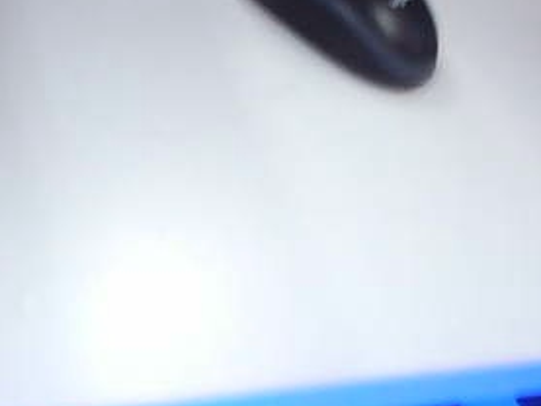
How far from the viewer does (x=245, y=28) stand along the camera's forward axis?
0.424 meters

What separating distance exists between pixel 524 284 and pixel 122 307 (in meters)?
0.166

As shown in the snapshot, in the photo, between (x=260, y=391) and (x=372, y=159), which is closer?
(x=260, y=391)

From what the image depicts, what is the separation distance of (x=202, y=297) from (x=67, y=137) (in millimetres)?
87

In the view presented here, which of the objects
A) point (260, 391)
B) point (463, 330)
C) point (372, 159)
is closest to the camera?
point (260, 391)

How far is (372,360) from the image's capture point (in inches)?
12.26

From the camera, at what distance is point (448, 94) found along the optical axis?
0.438m

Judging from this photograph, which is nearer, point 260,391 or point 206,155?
point 260,391

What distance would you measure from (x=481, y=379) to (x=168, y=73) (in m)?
0.179

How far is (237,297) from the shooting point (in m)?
0.311

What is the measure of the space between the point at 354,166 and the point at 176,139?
0.078 meters

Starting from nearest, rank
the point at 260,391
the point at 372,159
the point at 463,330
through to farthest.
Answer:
the point at 260,391 → the point at 463,330 → the point at 372,159

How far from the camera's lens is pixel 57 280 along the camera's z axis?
0.956 ft

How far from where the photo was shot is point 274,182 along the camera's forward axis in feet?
1.175

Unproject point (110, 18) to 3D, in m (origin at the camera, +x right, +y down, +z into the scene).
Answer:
(-0.072, -0.083, 0.397)

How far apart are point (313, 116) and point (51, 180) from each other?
0.127m

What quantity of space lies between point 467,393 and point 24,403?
163 millimetres

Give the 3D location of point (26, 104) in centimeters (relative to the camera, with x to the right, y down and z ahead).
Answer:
(-9.6, -3.9, 34.3)

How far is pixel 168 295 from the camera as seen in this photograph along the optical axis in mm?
302

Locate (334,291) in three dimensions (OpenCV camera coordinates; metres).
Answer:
(0.024, 0.033, 0.328)

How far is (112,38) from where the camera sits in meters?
0.388

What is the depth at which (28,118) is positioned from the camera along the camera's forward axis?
1.110 feet
